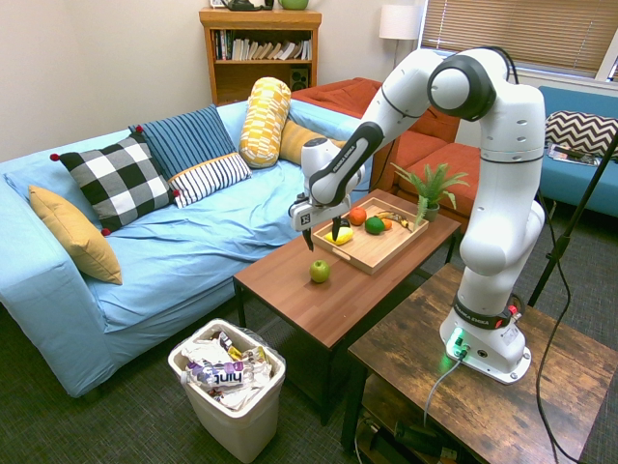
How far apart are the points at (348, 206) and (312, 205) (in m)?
0.134
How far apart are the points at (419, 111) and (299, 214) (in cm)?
43.9
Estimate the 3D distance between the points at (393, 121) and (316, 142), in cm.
25.7
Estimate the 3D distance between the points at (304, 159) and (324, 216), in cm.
20.0
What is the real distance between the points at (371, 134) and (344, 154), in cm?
7.9
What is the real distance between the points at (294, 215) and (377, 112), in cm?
39.0
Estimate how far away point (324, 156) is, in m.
1.025
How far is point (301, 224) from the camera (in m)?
1.129
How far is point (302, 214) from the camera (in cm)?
111.3
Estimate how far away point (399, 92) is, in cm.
78.6
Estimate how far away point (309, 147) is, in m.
1.020
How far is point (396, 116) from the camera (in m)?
0.822
